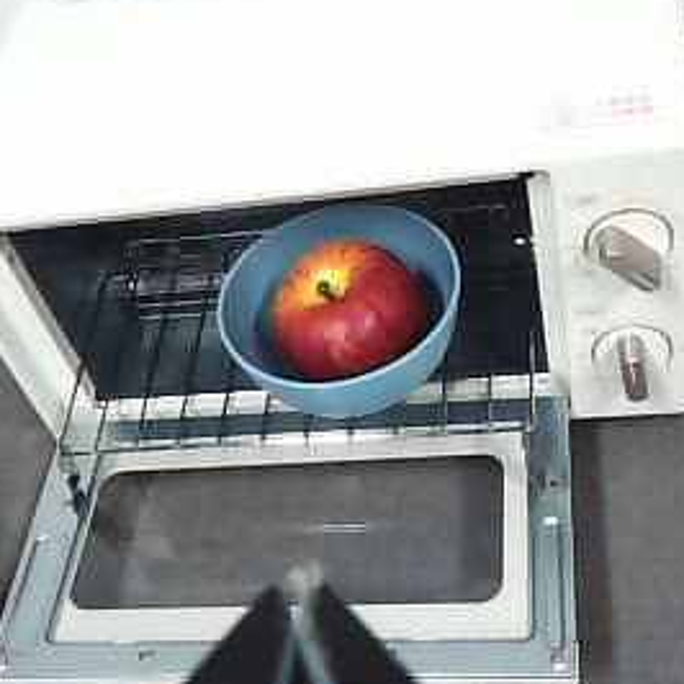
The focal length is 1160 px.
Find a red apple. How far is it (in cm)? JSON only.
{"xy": [348, 309], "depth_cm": 53.2}
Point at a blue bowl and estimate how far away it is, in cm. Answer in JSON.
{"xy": [399, 232], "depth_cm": 55.0}
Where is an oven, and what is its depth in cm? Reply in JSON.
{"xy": [479, 73], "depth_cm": 52.3}
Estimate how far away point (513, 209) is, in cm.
58.3
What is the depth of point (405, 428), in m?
0.625
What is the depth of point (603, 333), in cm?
55.7
